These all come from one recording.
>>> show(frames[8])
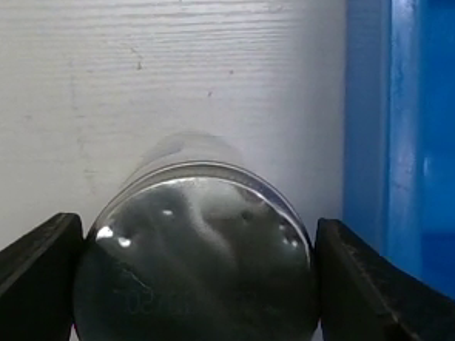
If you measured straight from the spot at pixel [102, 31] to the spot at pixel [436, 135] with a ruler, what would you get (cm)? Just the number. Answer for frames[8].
16.7
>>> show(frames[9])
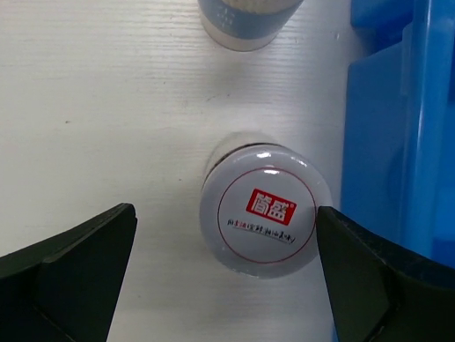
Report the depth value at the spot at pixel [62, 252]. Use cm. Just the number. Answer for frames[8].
12.6
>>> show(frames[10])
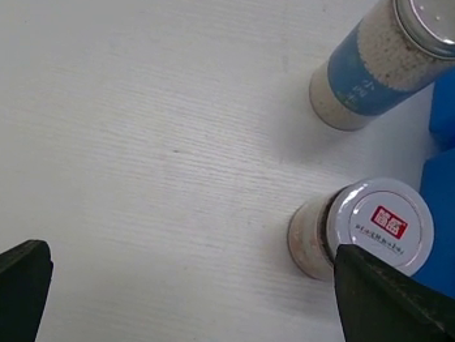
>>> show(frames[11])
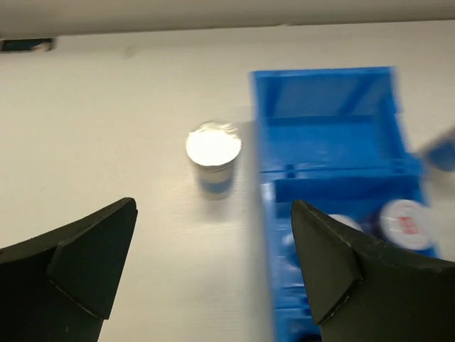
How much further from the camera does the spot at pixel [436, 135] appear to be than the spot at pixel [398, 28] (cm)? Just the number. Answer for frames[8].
11.0
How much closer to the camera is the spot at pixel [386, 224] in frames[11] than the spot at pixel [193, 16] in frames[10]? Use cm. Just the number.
7.1
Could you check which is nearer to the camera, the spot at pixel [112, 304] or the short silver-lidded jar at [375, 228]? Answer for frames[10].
short silver-lidded jar at [375, 228]
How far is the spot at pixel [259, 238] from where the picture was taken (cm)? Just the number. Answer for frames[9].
15.5
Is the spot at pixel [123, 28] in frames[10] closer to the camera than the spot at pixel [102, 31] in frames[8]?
No.
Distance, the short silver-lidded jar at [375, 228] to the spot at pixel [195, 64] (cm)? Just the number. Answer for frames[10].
18.9
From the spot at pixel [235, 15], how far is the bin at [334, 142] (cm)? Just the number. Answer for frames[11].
32.1
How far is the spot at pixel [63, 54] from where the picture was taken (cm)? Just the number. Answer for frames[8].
28.5
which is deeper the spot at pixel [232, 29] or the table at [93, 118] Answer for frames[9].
table at [93, 118]
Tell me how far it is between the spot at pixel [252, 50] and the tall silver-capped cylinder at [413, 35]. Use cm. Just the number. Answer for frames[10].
15.9
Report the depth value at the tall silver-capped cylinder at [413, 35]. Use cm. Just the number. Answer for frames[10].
27.0
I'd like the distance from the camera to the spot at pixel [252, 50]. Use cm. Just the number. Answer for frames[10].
40.7
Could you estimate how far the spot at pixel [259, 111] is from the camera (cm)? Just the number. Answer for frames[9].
24.0
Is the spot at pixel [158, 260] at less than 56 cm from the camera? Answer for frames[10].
Yes.
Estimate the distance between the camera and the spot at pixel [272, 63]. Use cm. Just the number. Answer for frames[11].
53.4
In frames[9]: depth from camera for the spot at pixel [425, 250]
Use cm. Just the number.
14.1
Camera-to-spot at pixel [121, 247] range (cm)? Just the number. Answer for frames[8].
12.4
